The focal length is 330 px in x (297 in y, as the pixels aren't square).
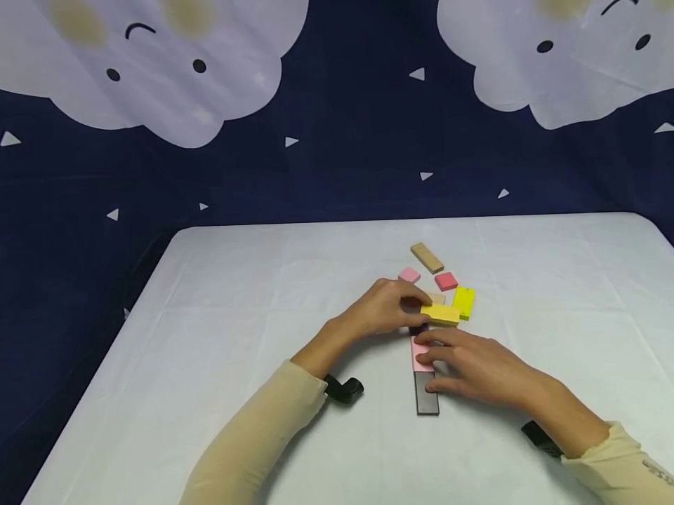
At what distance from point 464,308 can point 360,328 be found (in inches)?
7.73

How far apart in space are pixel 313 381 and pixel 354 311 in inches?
4.69

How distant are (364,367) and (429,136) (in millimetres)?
438

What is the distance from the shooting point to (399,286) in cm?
47.6

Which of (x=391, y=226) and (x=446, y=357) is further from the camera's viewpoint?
(x=391, y=226)

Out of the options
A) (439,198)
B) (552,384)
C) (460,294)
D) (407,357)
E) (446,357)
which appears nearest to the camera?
(552,384)

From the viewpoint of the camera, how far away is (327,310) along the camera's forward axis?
1.899 feet

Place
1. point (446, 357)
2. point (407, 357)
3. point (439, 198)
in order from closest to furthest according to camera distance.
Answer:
point (446, 357)
point (407, 357)
point (439, 198)

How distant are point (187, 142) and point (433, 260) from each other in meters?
0.50

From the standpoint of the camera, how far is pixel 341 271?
0.63 m

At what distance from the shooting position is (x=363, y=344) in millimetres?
532

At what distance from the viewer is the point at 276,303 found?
60.5 cm

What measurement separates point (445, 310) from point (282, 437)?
1.005ft

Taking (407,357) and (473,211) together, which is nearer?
(407,357)

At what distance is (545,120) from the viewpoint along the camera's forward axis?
0.51 m

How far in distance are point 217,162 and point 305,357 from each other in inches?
16.94

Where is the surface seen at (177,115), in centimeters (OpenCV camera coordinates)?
(-25.5, -24.4, 54.4)

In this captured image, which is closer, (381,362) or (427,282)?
(381,362)

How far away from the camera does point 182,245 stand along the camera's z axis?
739 mm

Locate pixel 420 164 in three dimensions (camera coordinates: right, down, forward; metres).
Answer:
(0.155, -0.181, 0.607)

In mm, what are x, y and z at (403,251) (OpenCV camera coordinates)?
(131, -3, 644)

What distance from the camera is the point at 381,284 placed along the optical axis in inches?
19.07

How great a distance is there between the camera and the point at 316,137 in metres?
0.57
